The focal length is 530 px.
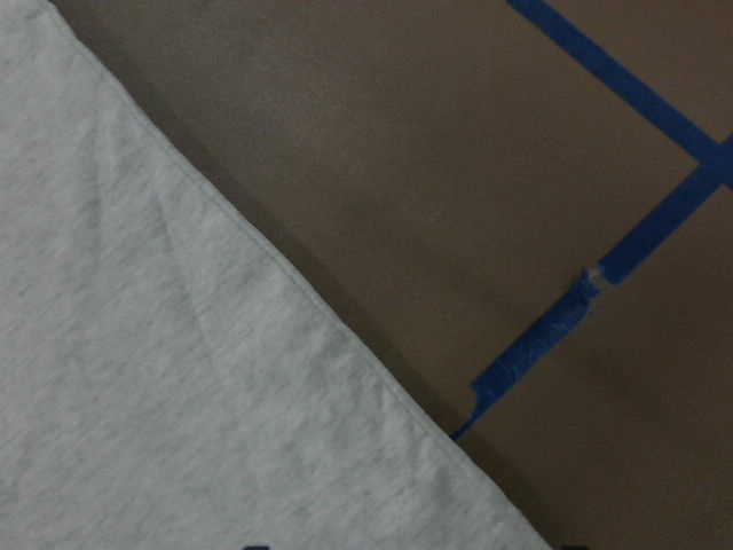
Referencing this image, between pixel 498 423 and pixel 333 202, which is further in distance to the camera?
pixel 333 202

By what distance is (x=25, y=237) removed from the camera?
0.210m

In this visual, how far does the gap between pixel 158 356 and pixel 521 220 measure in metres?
0.140

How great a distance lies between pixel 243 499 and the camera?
17.9cm

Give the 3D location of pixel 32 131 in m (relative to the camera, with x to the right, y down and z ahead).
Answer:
(-0.140, -0.059, 0.220)

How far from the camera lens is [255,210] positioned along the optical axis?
20.2 centimetres

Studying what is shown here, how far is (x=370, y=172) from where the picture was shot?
200mm

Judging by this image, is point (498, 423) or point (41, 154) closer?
point (498, 423)

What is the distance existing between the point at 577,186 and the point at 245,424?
0.145 meters

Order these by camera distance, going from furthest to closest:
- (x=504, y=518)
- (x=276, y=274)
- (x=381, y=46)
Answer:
(x=381, y=46) → (x=276, y=274) → (x=504, y=518)

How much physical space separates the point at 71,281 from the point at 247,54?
0.375 feet

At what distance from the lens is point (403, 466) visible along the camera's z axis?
0.567 ft

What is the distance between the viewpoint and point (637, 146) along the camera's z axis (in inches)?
7.52

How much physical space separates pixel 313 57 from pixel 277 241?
7.7 cm

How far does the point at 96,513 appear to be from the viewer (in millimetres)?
184

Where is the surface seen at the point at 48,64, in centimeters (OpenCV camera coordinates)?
(-13.6, -8.9, 22.5)

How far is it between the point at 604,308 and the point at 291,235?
0.373 feet

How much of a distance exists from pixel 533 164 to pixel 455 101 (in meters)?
0.039

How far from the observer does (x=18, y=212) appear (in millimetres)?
213

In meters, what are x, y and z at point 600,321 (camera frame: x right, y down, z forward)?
(0.079, 0.016, 0.180)

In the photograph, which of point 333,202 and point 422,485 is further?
point 333,202

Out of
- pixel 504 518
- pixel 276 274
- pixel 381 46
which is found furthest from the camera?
pixel 381 46

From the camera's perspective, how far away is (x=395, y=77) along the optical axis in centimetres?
20.8
